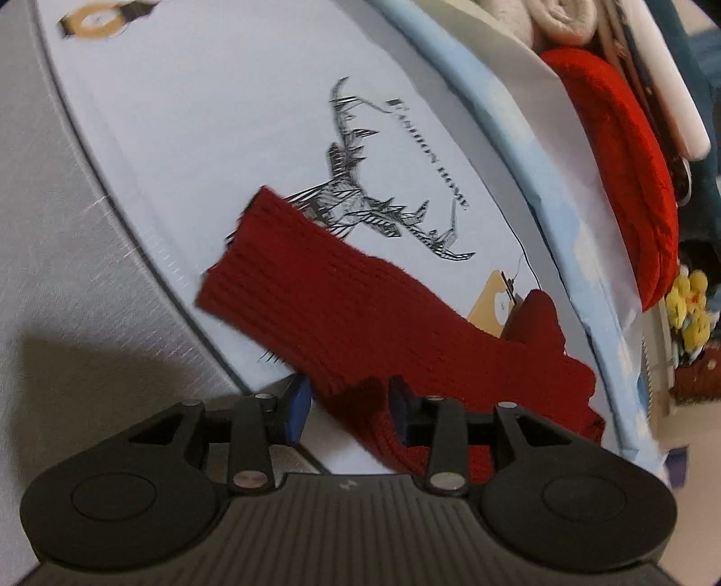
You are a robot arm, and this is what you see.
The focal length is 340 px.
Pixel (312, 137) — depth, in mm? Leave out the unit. 202
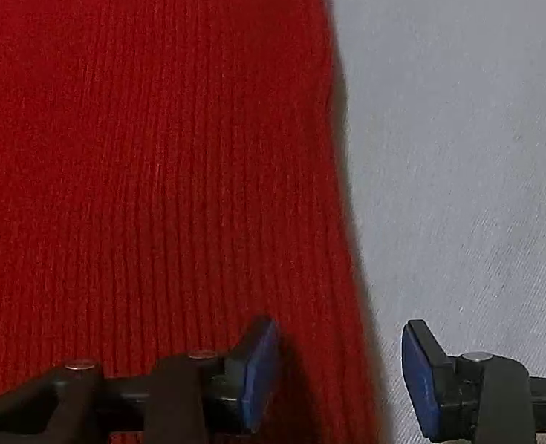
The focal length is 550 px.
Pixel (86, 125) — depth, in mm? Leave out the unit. 242
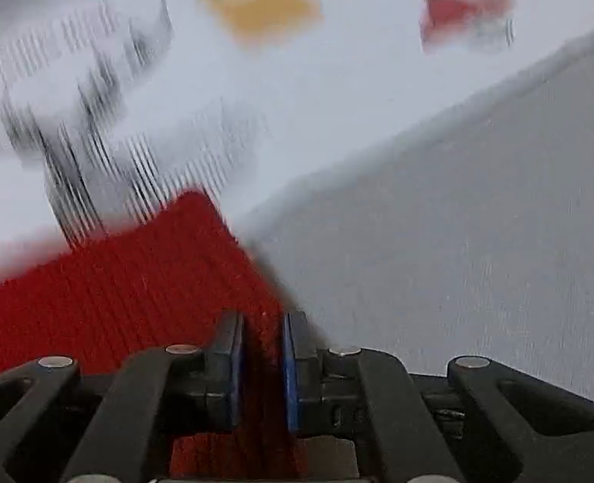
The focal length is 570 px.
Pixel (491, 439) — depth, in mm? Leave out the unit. 74
